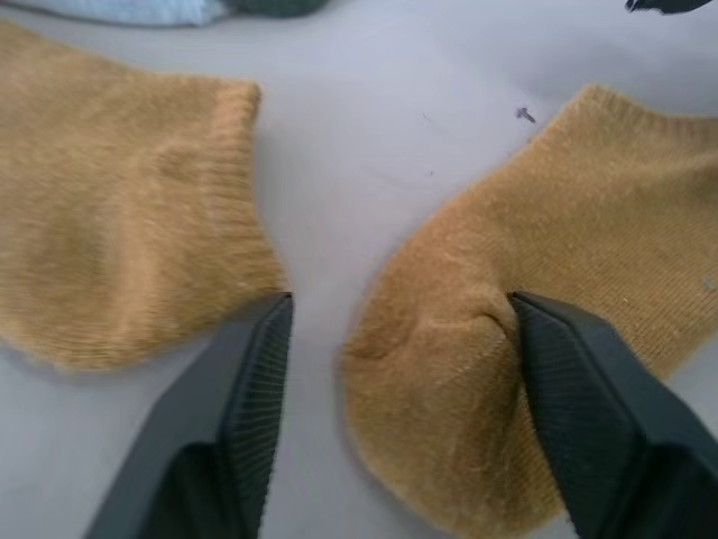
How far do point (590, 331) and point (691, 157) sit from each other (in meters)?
0.107

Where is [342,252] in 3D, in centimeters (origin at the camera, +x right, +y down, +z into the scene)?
(-0.4, -0.6, 11.9)

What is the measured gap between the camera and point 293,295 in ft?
0.346

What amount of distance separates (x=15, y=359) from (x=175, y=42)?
0.130 metres

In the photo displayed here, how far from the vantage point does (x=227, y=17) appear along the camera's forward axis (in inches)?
7.07

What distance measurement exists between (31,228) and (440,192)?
11.0cm

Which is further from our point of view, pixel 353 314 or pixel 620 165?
pixel 620 165

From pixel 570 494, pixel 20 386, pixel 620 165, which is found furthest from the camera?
pixel 620 165

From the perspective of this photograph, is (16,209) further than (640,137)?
No

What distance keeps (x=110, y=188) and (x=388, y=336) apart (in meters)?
0.081

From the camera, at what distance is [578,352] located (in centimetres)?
7.1

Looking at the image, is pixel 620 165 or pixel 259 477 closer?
pixel 259 477

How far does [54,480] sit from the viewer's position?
0.086m

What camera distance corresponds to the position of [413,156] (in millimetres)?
147

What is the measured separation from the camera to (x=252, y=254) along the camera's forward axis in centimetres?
10.8

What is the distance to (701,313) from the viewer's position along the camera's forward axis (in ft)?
0.367

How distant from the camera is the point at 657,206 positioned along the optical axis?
0.129 meters

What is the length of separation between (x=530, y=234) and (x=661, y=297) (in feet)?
0.123

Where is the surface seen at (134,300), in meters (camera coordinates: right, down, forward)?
(-0.050, 0.006, 0.098)

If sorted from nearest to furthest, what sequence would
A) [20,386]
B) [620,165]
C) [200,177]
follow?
[20,386] → [200,177] → [620,165]

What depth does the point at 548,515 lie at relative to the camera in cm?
8.4

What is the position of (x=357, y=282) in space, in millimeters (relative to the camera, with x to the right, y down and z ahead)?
(0, 2, 113)
